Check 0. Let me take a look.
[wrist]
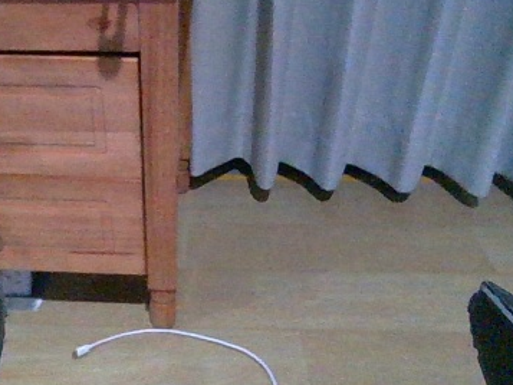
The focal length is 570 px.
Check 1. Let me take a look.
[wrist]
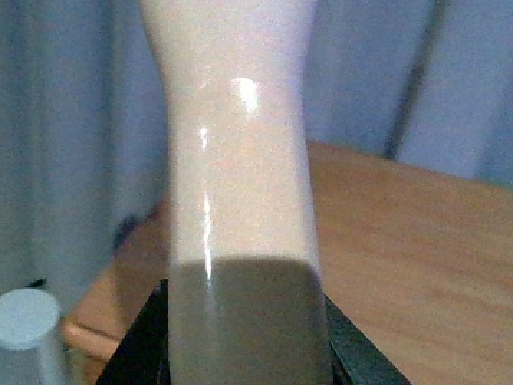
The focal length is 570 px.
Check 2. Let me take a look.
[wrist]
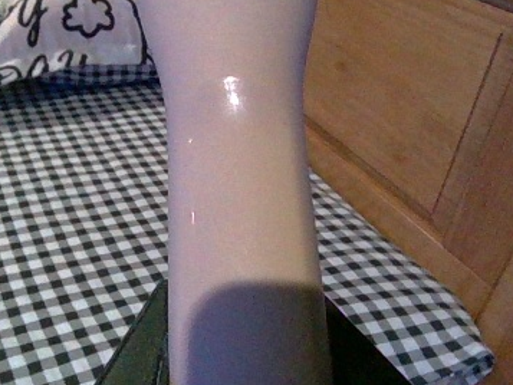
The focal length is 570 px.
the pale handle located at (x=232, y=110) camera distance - 9.0 cm.
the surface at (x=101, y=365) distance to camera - 41.8 cm.
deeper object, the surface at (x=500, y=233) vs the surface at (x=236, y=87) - The surface at (x=500, y=233).
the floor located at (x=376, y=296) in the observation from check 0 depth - 92.4 cm.
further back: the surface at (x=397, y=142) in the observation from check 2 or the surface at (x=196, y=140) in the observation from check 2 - The surface at (x=397, y=142) in the observation from check 2.
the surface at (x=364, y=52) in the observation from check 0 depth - 93.4 cm.
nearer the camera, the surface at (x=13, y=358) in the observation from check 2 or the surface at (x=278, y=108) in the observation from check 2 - The surface at (x=278, y=108) in the observation from check 2.
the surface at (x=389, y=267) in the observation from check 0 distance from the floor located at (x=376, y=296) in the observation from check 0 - 7.7 cm.
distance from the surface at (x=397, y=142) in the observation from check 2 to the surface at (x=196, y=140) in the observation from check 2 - 52.3 cm.
